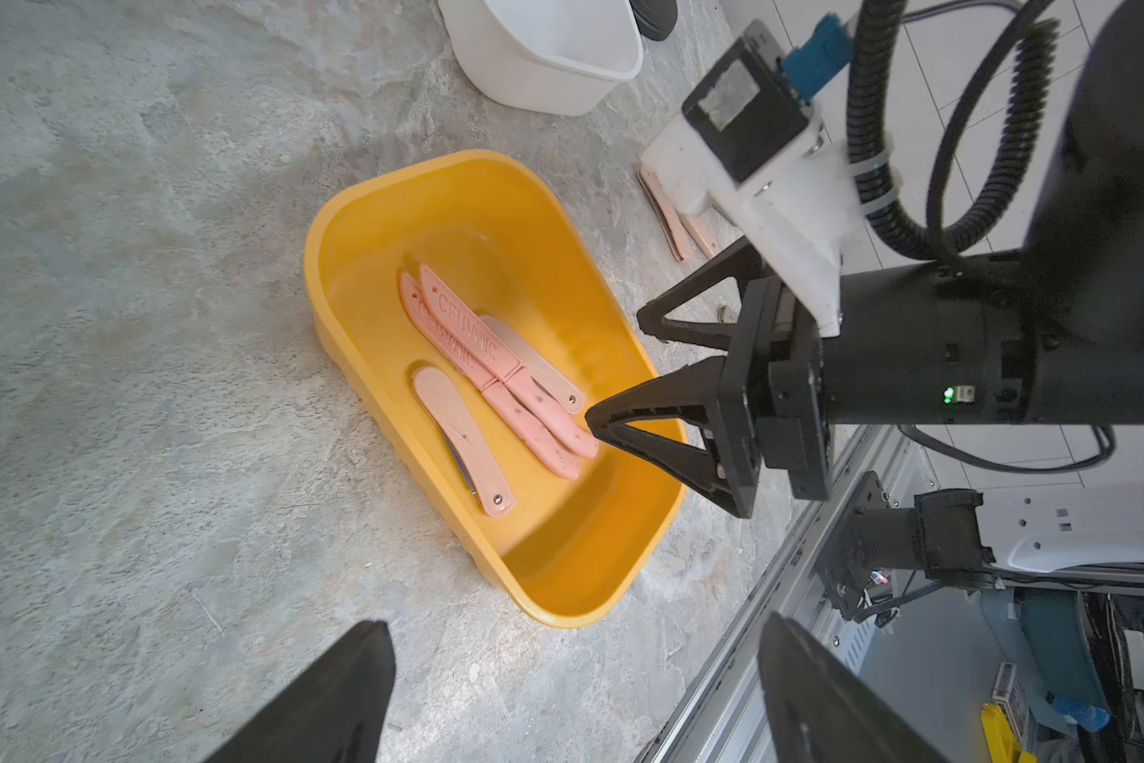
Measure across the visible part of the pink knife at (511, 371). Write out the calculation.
Real size ~ 16.2 cm
Endpoints: (422, 282), (595, 455)
Size in pixels = sqrt((595 - 422)**2 + (455 - 282)**2) = 245 px
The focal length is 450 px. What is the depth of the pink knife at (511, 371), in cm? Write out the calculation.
Depth = focal length * real size / size in pixels = 450 * 16.2 / 245 = 29.8 cm
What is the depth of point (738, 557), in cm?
41.7
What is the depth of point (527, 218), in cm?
30.4
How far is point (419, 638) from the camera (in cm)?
24.6
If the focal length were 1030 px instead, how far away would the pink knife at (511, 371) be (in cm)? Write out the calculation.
Depth = focal length * real size / size in pixels = 1030 * 16.2 / 245 = 68.1 cm
